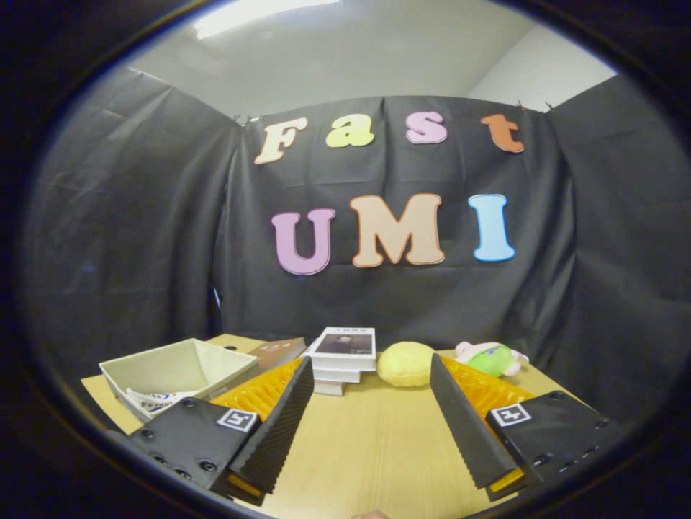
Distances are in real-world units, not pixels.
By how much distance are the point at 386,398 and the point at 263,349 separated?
0.436 metres

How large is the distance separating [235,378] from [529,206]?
4.048ft

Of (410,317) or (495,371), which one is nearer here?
(495,371)

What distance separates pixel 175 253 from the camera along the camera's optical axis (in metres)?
0.924

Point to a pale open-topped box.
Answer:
[178,375]

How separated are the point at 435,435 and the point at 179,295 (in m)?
1.164

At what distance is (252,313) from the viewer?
1136 millimetres

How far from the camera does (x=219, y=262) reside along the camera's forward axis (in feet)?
3.858

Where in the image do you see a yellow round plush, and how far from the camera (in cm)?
(405,362), 51.7 cm

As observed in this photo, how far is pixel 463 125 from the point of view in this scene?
0.921 meters

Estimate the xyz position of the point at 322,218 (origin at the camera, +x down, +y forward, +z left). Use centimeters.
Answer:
(-21.6, 108.0, 10.8)

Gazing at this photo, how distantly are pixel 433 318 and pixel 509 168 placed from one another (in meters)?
0.902

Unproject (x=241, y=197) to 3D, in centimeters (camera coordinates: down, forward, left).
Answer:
(-40.0, 119.8, 59.1)

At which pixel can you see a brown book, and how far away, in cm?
[279,352], 64.6 cm

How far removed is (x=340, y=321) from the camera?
1.041 m

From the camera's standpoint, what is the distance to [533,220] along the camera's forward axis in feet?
2.581

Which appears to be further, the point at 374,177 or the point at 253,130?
the point at 253,130

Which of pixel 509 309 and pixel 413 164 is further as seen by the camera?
pixel 413 164

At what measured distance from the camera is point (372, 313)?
1002 mm

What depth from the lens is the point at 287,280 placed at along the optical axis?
3.669 feet
